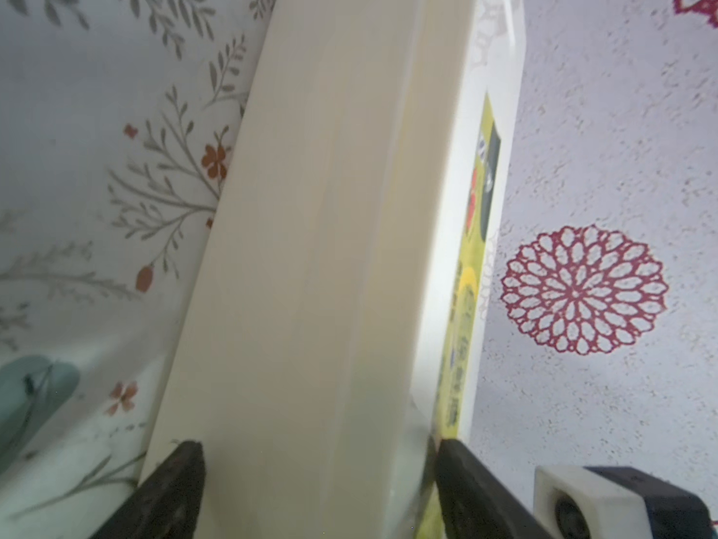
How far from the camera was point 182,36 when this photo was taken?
0.356 ft

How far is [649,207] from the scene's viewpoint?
15.46 inches

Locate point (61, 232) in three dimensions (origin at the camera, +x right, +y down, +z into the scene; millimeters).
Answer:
(-81, -9, 81)

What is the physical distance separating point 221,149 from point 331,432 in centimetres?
11.0

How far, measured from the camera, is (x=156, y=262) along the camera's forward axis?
108 millimetres

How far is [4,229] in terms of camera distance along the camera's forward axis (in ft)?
0.23

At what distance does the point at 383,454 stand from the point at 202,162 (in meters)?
0.11

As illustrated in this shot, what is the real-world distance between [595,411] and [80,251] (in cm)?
60.2

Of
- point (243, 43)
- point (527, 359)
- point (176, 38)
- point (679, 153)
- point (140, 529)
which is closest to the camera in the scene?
point (140, 529)

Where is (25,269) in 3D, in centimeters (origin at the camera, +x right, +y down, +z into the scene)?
(-8.5, 0.0, 7.5)

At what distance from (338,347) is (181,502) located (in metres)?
0.05

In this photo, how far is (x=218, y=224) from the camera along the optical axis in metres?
0.12

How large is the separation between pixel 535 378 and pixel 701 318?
7.49 inches

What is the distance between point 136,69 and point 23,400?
9.5cm

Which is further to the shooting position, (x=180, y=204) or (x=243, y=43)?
(x=243, y=43)

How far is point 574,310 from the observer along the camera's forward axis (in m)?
0.46

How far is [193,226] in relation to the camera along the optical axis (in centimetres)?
12.0

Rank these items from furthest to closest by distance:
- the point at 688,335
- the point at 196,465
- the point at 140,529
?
1. the point at 688,335
2. the point at 196,465
3. the point at 140,529

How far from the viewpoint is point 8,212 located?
0.07 meters

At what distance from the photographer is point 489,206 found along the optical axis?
4.54 inches

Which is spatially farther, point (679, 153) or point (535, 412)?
point (535, 412)

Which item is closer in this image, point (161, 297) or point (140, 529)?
point (140, 529)

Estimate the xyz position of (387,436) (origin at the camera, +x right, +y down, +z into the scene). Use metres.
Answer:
(0.006, 0.035, 0.074)
